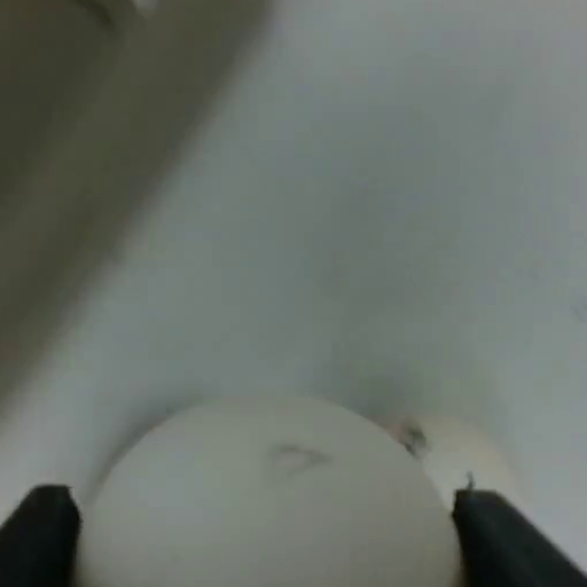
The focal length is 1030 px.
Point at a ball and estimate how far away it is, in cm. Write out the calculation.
Pixel: (267, 578)
Opposite edges: (77, 553), (460, 553)
Apparent size = 460 − 77 = 383 px
True size ≈ 3.8 cm
Distance = focal length × true size / apparent size = 1030 × 3.8 / 383 = 10.2 cm
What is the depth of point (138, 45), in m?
0.184
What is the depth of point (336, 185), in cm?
27.5
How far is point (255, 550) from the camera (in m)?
0.095
